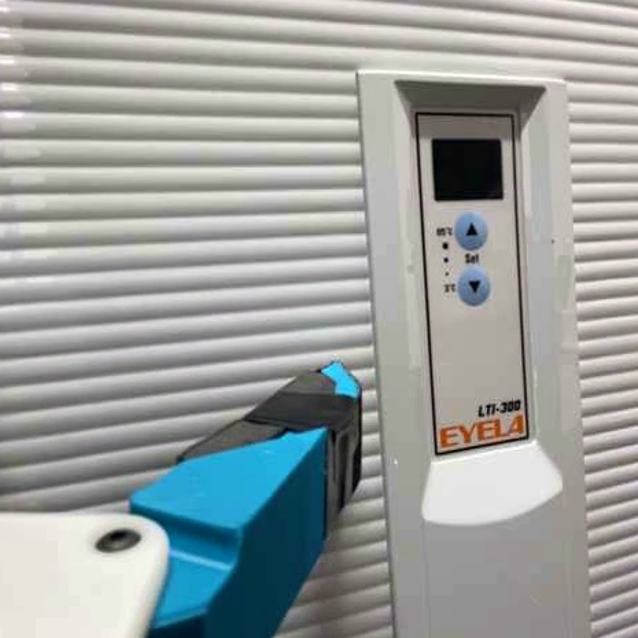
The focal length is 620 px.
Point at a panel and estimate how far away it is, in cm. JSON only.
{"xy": [472, 335], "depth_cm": 22.5}
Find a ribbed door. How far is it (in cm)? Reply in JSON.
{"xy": [172, 225], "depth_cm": 18.7}
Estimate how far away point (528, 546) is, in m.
0.232
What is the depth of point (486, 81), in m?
0.218
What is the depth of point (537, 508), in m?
0.233
